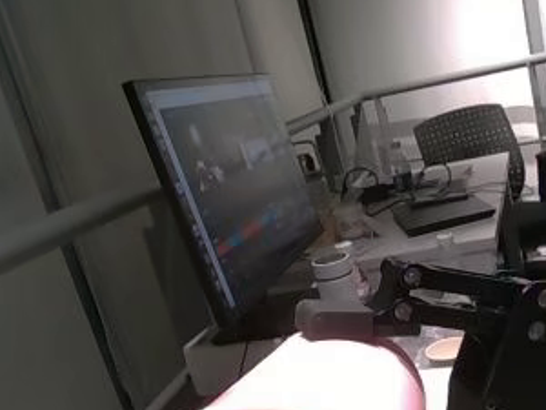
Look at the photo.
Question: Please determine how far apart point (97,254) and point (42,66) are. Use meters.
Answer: Approximately 0.387 m

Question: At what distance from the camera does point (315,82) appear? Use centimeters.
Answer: Approximately 357.7 cm

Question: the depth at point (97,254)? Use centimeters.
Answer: Approximately 152.8 cm

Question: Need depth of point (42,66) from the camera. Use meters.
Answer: Approximately 1.538 m

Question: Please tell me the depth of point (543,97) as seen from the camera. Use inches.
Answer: Approximately 121.4 in

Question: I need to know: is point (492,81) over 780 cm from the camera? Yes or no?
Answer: No

